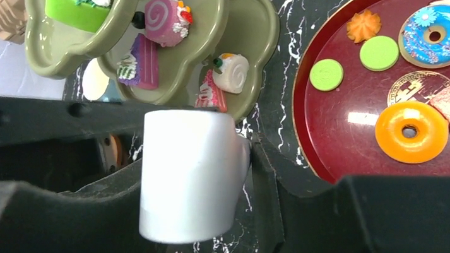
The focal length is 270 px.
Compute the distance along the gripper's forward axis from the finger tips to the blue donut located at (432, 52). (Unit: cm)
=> About 14.6 centimeters
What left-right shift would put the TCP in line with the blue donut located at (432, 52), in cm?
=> 22.5 centimeters right
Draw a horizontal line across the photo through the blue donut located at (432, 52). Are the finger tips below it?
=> Yes
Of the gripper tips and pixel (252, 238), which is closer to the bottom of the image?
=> Pixel (252, 238)
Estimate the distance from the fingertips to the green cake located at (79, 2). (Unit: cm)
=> About 17.6 centimeters
